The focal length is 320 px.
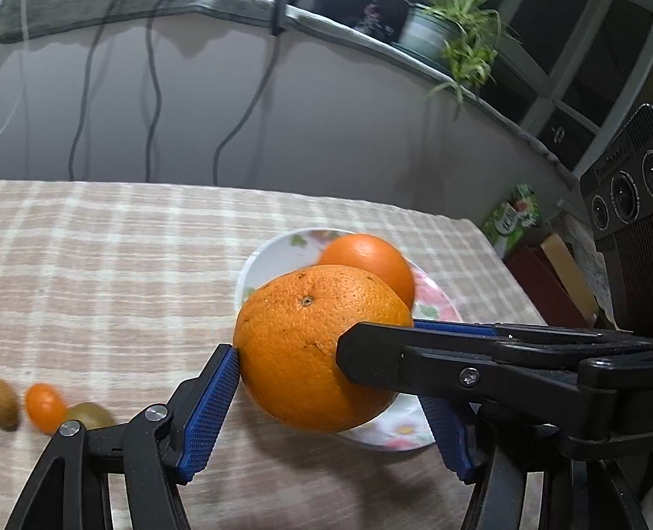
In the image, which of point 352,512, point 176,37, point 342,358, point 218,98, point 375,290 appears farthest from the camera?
point 218,98

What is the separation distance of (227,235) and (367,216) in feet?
0.581

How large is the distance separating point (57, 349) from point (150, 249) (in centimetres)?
10.6

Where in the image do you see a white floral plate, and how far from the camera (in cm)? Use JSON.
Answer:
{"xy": [270, 258], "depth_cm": 21.7}

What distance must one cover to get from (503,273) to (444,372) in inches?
16.77

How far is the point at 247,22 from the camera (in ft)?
1.042

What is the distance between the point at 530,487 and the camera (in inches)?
7.14

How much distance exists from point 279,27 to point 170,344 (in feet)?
1.197

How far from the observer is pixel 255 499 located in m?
0.128

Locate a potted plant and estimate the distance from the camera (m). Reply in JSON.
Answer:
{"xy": [441, 30], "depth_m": 0.441}

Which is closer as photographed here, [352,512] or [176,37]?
[352,512]

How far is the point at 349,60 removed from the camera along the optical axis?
410mm

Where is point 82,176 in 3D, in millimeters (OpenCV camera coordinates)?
(-381, -139, 379)

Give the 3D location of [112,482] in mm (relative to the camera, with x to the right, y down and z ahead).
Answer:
(-104, 106, 102)

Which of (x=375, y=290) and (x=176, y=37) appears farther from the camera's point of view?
(x=176, y=37)

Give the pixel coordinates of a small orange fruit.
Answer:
[45,406]

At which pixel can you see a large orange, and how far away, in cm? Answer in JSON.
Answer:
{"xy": [317, 347], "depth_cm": 9.8}

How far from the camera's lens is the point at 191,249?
0.233m

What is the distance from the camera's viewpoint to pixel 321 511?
0.134 metres

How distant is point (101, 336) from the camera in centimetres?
15.4

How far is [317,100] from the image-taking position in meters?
0.448
